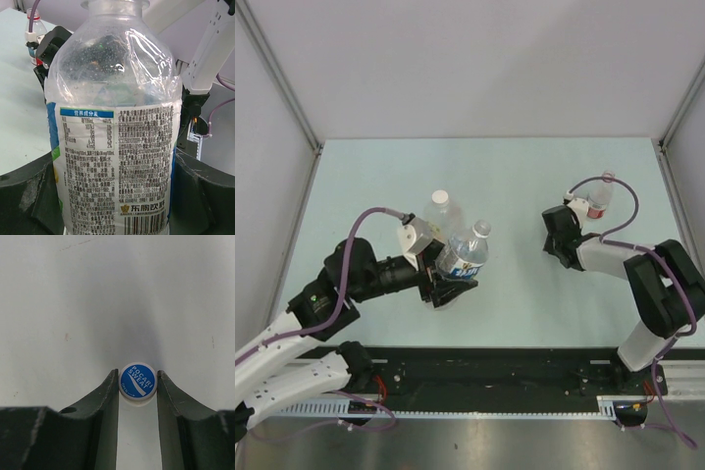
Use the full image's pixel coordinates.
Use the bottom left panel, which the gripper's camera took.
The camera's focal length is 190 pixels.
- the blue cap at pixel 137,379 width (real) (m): 0.025
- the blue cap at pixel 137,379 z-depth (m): 0.131
